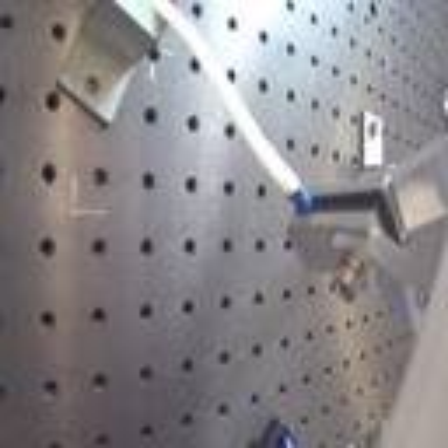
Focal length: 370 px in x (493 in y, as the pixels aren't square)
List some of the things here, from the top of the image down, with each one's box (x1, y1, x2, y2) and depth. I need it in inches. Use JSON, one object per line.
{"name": "metal angle bracket", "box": [60, 0, 164, 126], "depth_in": 6.3}
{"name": "small metal bracket", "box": [360, 112, 385, 168], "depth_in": 11.6}

